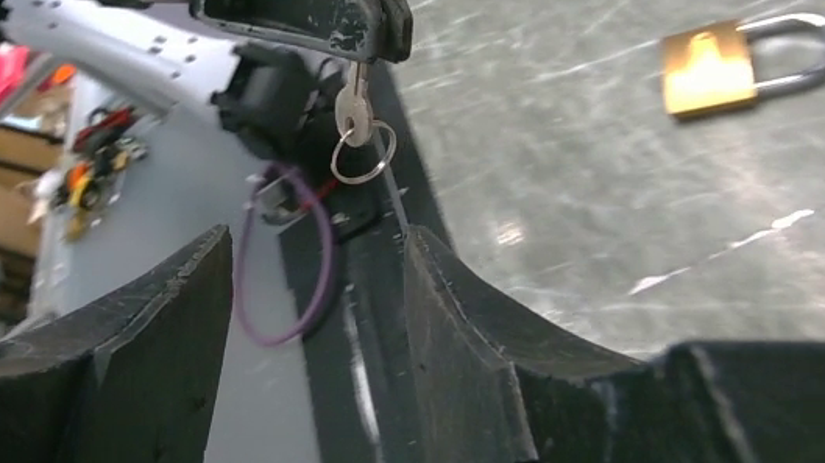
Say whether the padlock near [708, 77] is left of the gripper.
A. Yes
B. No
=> B. No
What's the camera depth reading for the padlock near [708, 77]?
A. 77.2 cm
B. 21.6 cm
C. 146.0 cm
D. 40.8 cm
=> D. 40.8 cm
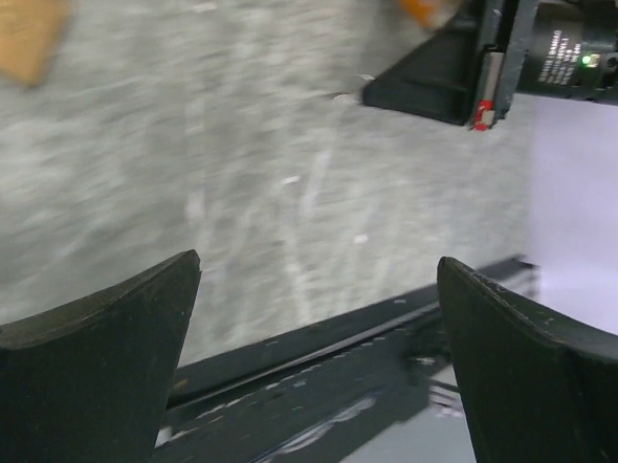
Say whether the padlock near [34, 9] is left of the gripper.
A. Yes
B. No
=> A. Yes
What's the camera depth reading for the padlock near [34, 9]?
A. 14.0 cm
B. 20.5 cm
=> B. 20.5 cm
